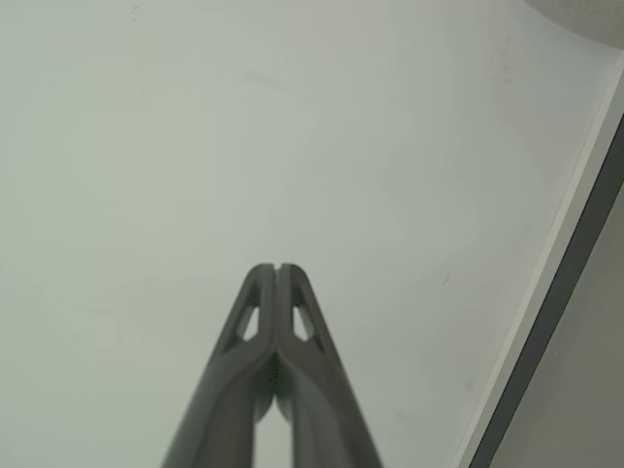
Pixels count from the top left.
[INFO] lens-to-spot at pixel (37, 2) distance (cm): 45.9
[INFO] the spot at pixel (504, 409) z-depth (cm): 80.5
[INFO] the spot at pixel (37, 2) to the spot at pixel (618, 397) dist (cm): 82.6
